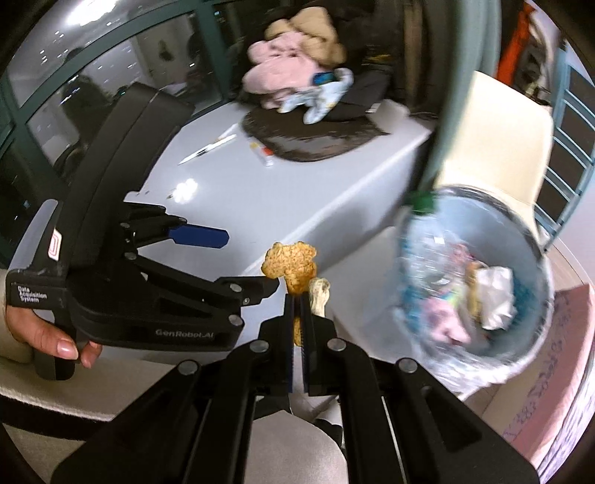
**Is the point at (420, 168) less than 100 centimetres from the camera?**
Yes.

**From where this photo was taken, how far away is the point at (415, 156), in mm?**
638

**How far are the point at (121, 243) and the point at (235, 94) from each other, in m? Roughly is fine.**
0.98

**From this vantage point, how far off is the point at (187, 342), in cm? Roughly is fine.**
9

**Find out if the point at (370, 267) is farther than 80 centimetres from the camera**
No.

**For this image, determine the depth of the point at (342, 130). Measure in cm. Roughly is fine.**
48

